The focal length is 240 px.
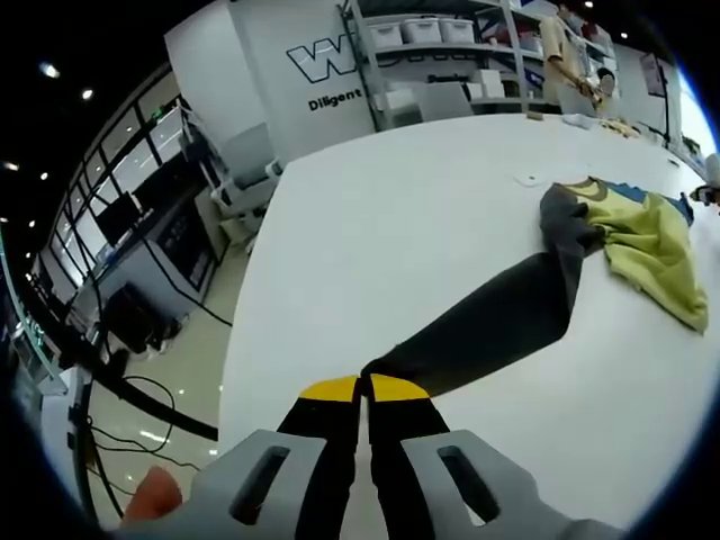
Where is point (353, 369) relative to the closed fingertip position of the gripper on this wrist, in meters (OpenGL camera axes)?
(-0.007, -0.029, -0.055)

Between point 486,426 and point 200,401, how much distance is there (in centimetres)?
145.7

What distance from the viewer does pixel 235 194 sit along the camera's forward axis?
6.210ft

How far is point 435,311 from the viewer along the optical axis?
0.648 feet

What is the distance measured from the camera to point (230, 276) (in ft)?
5.69

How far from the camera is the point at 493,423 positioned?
0.12 metres

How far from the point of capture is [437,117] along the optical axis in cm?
143.1

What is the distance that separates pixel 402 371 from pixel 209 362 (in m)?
1.49

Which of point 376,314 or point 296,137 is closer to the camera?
point 376,314

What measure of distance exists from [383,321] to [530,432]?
0.15 metres

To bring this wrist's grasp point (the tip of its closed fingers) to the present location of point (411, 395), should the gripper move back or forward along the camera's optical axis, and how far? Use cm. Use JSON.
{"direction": "back", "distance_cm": 4.0}

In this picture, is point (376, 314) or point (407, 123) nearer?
point (376, 314)

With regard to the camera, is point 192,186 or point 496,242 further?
point 192,186

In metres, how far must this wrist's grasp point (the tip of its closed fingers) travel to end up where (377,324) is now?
0.08

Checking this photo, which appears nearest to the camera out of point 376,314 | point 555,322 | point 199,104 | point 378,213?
point 555,322

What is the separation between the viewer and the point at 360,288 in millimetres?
241

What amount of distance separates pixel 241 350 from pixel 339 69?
2.50 m

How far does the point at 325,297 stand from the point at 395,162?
0.36 m

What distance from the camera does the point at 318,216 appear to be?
14.97 inches

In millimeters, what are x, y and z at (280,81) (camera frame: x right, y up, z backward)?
(-809, 1800, -1649)

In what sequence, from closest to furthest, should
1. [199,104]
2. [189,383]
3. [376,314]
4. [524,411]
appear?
1. [524,411]
2. [376,314]
3. [189,383]
4. [199,104]

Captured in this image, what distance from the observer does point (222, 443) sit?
0.14m

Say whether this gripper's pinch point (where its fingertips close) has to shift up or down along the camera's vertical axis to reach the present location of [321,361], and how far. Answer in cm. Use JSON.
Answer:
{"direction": "down", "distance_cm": 2.8}

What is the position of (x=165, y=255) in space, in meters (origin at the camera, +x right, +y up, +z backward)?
(-1.390, 0.097, -1.234)

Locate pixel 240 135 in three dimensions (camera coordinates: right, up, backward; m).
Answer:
(-1.024, 1.099, -1.535)

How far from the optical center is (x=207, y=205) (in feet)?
5.60

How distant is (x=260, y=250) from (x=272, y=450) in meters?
0.35
